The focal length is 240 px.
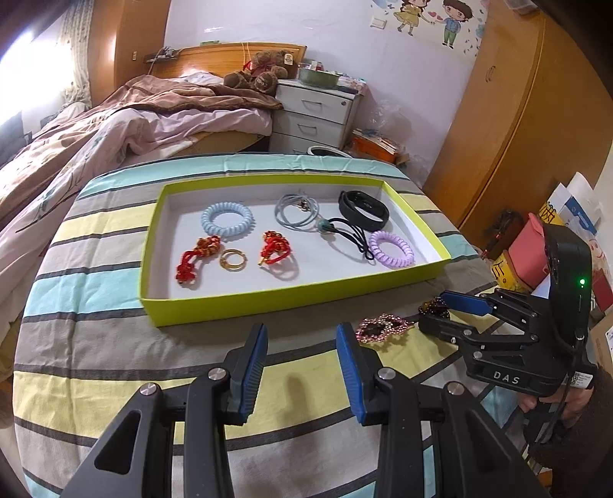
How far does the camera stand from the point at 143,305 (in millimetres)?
125

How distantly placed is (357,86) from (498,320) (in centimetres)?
140.6

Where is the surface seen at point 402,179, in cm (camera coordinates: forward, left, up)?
(40.1, -18.8, 16.9)

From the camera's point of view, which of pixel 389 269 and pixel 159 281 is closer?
pixel 159 281

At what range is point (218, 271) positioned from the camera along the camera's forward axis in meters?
0.19

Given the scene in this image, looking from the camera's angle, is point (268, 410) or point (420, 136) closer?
point (268, 410)

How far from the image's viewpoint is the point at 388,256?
22.9 centimetres

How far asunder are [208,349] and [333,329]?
9.3 centimetres

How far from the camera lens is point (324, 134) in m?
1.07

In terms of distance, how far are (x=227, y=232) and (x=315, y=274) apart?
91mm

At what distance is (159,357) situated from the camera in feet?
0.43

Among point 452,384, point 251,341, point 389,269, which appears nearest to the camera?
point 452,384

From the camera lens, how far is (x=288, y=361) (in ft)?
0.50

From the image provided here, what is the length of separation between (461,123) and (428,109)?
289 millimetres

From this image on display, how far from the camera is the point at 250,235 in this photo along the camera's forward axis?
223 mm

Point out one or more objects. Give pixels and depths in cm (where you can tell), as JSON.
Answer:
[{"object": "purple coil", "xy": [392, 248], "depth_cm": 25.3}, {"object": "wooden wardrobe", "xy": [517, 115]}, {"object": "pink rhinestone brooch", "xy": [381, 328], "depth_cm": 17.7}, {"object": "bed", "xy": [115, 126]}, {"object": "black band", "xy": [364, 209]}, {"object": "gold ring", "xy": [233, 261]}]

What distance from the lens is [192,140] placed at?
686 mm

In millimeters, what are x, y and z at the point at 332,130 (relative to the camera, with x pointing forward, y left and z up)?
(1043, -143, 699)
